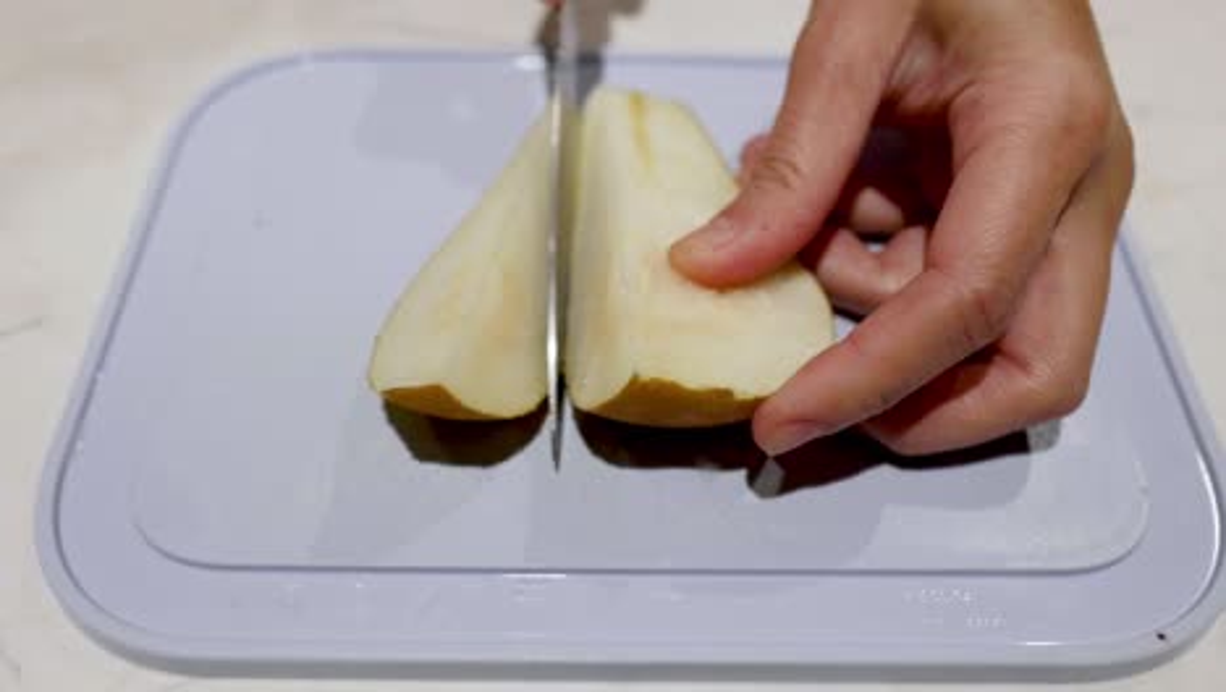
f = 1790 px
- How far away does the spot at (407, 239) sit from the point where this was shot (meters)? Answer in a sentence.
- The spot at (407, 239) lies at roughly 0.46 m from the camera.
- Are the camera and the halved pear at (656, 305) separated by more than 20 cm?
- Yes.
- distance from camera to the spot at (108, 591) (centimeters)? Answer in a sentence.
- Measured from the camera, the spot at (108, 591) is 39 cm away.
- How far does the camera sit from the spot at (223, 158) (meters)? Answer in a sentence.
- The depth of the spot at (223, 158) is 0.48 m.
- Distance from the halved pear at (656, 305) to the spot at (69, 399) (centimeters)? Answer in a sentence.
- The direct distance between the spot at (69, 399) and the halved pear at (656, 305) works out to 14 cm.
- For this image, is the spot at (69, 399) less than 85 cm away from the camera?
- Yes.
